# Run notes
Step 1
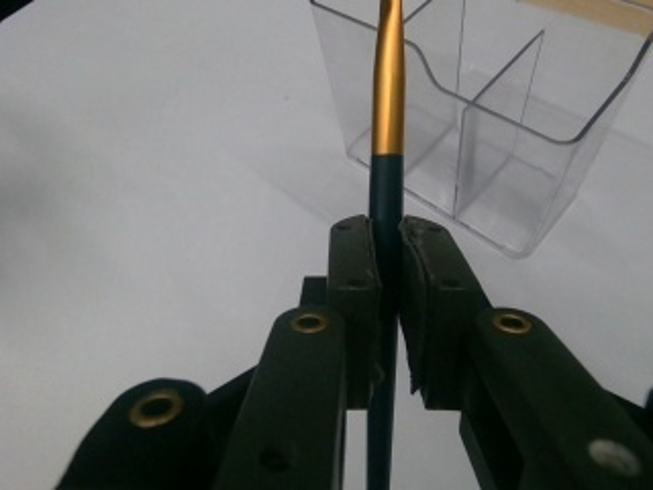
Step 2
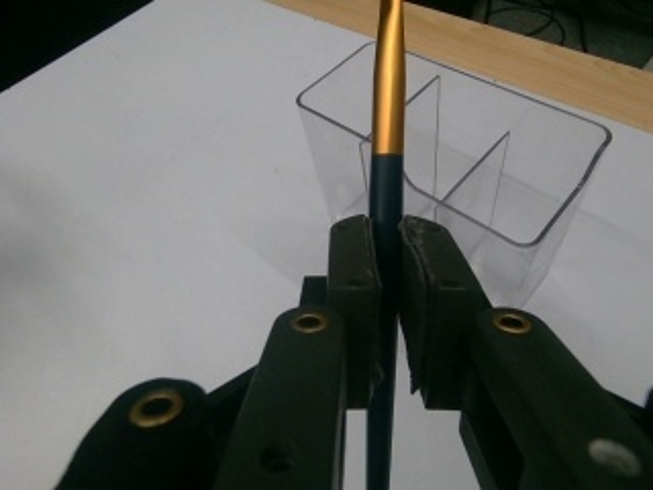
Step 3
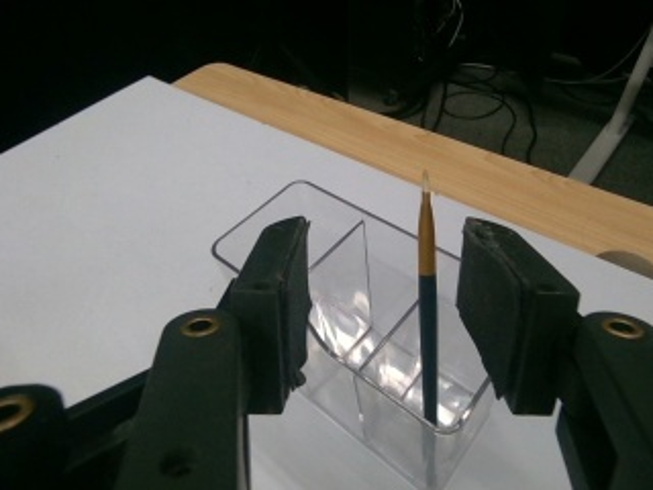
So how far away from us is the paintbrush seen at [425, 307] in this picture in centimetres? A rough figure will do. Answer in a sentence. The camera sees the paintbrush seen at [425, 307] at a depth of 18 centimeters.
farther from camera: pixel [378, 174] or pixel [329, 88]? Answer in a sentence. Ranking pixel [378, 174] and pixel [329, 88] by depth, the farther comes out as pixel [329, 88].
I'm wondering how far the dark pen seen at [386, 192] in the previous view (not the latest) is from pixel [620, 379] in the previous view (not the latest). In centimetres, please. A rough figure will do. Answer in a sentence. The 3D distance between pixel [620, 379] in the previous view (not the latest) and the dark pen seen at [386, 192] in the previous view (not the latest) comes to 20 centimeters.
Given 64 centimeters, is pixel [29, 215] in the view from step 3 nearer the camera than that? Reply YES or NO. YES
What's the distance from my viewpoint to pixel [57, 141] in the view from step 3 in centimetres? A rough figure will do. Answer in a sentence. The distance between the lens and pixel [57, 141] in the view from step 3 is 47 centimeters.
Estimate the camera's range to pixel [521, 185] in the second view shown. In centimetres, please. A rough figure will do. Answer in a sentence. Pixel [521, 185] in the second view shown appears at a camera distance of 22 centimeters.
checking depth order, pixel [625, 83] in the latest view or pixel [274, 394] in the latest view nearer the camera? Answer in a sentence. When pixel [625, 83] in the latest view and pixel [274, 394] in the latest view are compared by distance to the camera, the closer is pixel [274, 394] in the latest view.
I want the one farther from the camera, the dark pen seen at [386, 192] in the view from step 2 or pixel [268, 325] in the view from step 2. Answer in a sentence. Of the dark pen seen at [386, 192] in the view from step 2 and pixel [268, 325] in the view from step 2, the more distant from the viewpoint is pixel [268, 325] in the view from step 2.
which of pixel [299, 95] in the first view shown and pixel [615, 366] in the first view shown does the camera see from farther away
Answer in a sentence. Checking pixel [299, 95] in the first view shown against pixel [615, 366] in the first view shown, the farther from the camera turns out to be pixel [299, 95] in the first view shown.
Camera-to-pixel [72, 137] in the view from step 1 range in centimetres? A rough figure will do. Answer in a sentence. From where the picture was taken, pixel [72, 137] in the view from step 1 is about 33 centimeters away.
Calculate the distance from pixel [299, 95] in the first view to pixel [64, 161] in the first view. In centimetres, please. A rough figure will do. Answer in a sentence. In the real scene, pixel [299, 95] in the first view and pixel [64, 161] in the first view are separated by 17 centimeters, point to point.
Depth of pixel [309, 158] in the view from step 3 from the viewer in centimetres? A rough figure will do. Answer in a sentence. The distance between the lens and pixel [309, 158] in the view from step 3 is 41 centimeters.
